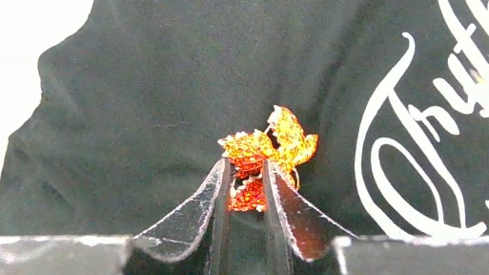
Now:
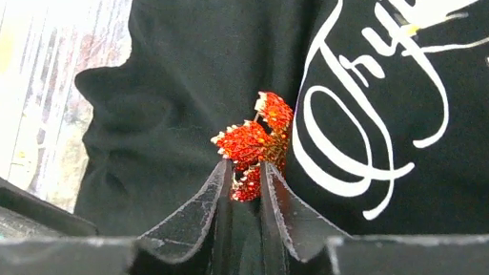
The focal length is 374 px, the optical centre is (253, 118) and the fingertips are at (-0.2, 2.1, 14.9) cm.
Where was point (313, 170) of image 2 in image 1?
[383, 222]
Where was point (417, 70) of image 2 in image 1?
out of view
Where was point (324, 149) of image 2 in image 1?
[395, 204]
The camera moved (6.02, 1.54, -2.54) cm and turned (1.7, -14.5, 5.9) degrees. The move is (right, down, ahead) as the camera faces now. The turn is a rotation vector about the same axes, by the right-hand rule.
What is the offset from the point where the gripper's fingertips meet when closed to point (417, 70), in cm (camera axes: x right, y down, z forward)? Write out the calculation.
In image 1: out of view, so can't triangulate
Depth by eye ~ 13.4 cm
Right of the camera = (x - centre x) * depth / focal length = (417 - 253) * 13.4 / 374 = 5.9 cm
Down from the camera = (y - centre y) * depth / focal length = (70 - 118) * 13.4 / 374 = -1.7 cm
From the fingertips = (right, down, depth) - fingertips = (5.9, -1.7, 13.4) - (-0.2, 2.1, 14.9) = (6.1, -3.8, -1.5) cm
Between the fingers? no
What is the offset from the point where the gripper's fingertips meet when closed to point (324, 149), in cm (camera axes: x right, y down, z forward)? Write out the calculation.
In image 1: (395, 204)
Lens distortion: small
Corrected for the turn = (395, 204) rotated by (-1.7, 14.5, -5.9) degrees = (530, 207)
Disparity in x = 530 - 324 = 206 px
Pixels from centre = 530 - 253 = 277 px
Depth = (focal length * move right - pixels from centre * move ahead) / disparity = (374 * 6.02 - 277 * (-2.54)) / 206 = (2251.48 - (-703.58)) / 206 = 2955.06 / 206 = 14.3 cm
Right of the camera = (x - centre x) * depth / focal length = (324 - 253) * 14.3 / 374 = 2.7 cm
Down from the camera = (y - centre y) * depth / focal length = (149 - 118) * 14.3 / 374 = 1.2 cm
From the fingertips = (right, down, depth) - fingertips = (2.7, 1.2, 14.3) - (-0.2, 2.1, 14.9) = (2.9, -0.9, -0.6) cm
Between the fingers? maybe
